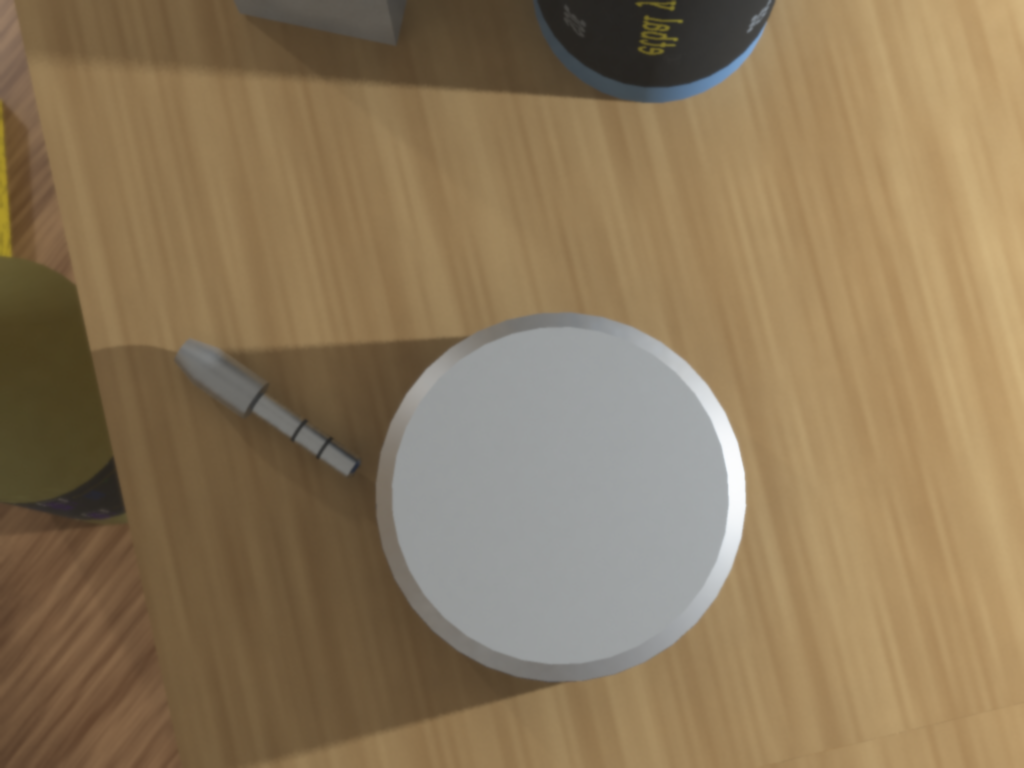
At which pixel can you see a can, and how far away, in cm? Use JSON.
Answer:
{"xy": [560, 497], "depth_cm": 46.5}

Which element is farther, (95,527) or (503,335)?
(95,527)

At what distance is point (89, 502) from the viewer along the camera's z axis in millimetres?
712

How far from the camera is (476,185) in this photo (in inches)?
20.03

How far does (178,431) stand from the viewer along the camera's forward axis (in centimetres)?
50.2

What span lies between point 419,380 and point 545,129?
3.14 inches

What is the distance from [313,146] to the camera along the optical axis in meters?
0.51

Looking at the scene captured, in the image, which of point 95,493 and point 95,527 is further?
point 95,527

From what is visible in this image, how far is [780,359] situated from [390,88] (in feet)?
0.39

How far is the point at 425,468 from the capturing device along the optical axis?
0.47 meters

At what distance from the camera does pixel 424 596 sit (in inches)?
18.20

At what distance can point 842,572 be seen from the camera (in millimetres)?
497

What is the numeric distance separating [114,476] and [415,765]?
24.0cm

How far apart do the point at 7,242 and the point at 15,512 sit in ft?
0.36

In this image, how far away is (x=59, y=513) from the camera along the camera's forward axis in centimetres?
73.2

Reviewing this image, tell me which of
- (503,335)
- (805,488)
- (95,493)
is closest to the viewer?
(503,335)

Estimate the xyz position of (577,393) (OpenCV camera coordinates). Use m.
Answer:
(0.015, 0.002, 0.467)

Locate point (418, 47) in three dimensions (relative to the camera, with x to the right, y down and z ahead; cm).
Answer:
(-2.4, -8.5, 51.3)
